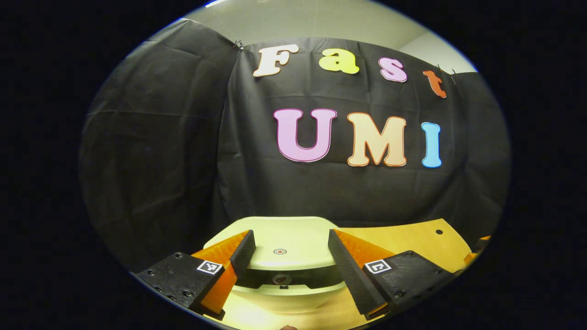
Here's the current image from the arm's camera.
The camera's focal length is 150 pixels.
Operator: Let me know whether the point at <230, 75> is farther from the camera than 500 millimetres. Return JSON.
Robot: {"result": true}
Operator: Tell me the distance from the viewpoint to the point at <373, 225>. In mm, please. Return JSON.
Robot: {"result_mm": 713}
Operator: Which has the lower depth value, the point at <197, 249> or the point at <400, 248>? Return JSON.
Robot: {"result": "point at <400, 248>"}
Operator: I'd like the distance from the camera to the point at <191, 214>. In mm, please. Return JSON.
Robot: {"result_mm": 558}
